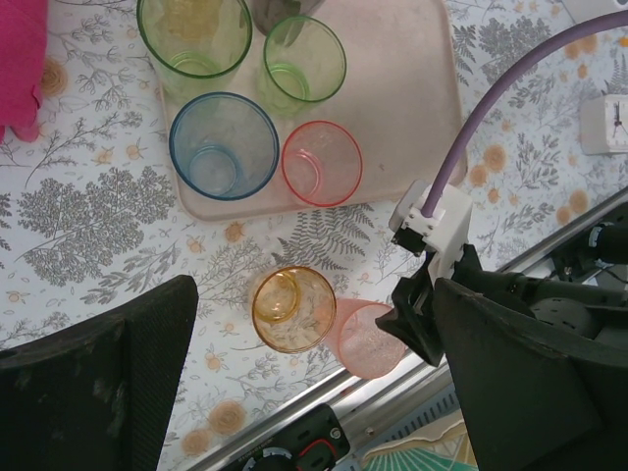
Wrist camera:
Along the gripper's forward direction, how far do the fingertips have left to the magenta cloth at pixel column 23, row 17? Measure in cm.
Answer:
About 26.8cm
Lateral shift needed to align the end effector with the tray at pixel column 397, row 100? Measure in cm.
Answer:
Right: 10.8cm
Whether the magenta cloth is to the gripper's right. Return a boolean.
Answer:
False
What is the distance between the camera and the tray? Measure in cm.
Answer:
About 50.0cm
